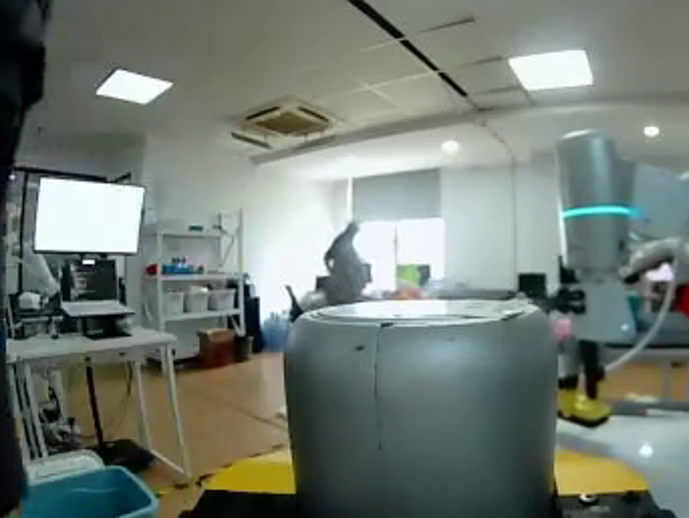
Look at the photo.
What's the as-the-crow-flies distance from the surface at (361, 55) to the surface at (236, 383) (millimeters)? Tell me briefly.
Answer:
The estimated distance from the surface at (236, 383) to the surface at (361, 55) is 2971 millimeters.
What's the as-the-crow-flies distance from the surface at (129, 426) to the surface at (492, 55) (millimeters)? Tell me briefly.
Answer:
The estimated distance from the surface at (492, 55) to the surface at (129, 426) is 3725 millimeters.
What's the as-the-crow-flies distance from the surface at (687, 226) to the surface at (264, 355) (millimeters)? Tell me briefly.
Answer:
The estimated distance from the surface at (264, 355) to the surface at (687, 226) is 4891 millimeters.
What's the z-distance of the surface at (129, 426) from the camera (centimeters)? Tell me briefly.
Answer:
The surface at (129, 426) lies at roughly 253.9 centimeters from the camera.
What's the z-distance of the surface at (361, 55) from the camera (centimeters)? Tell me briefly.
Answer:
The surface at (361, 55) appears at a camera distance of 299.0 centimeters.
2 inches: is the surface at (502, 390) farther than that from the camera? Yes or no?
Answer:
Yes.
